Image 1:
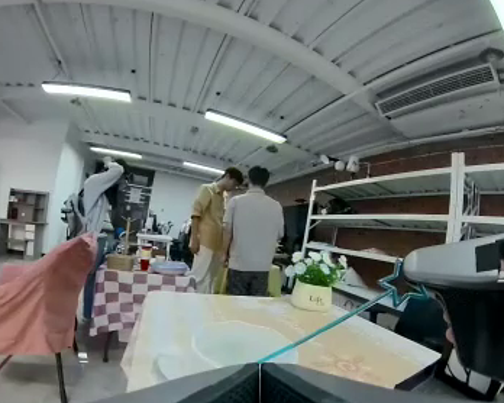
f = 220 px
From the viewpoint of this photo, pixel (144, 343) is 26 centimetres away.
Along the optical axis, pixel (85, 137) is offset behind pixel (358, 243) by 141 centimetres.
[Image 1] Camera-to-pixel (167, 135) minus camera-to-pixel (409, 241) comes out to 227 centimetres.
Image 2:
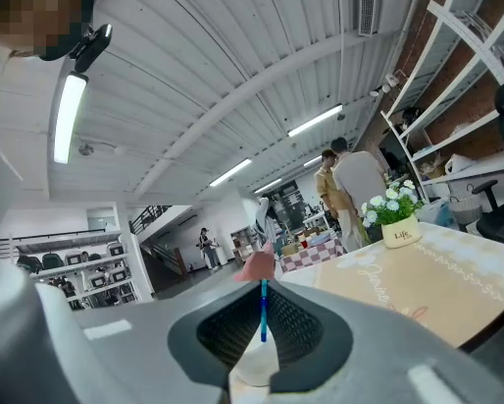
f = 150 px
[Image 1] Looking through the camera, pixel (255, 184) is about 183 centimetres away.
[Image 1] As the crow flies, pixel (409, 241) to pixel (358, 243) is 78 centimetres.
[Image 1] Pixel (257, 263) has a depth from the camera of 173 centimetres.
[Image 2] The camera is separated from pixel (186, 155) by 286 centimetres.
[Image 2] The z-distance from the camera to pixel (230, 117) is 234 centimetres.
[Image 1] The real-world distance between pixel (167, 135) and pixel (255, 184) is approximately 345 centimetres.
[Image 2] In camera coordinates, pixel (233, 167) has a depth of 323 centimetres.
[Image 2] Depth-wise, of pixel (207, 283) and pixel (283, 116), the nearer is pixel (283, 116).
